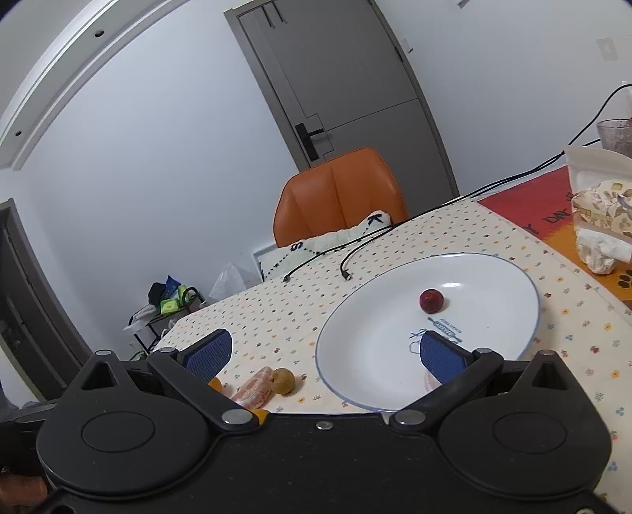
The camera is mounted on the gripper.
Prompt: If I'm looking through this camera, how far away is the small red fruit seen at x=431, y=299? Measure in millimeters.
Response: 284 millimeters

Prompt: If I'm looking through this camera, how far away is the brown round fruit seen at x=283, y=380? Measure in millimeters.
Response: 275 millimeters

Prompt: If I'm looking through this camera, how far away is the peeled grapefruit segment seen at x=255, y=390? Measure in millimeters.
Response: 276 millimeters

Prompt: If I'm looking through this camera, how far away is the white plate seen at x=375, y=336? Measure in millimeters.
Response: 296 millimeters

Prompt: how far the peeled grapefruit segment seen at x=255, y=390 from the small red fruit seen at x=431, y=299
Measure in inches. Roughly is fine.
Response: 8 inches

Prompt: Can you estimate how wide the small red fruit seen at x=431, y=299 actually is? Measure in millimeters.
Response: 26 millimeters

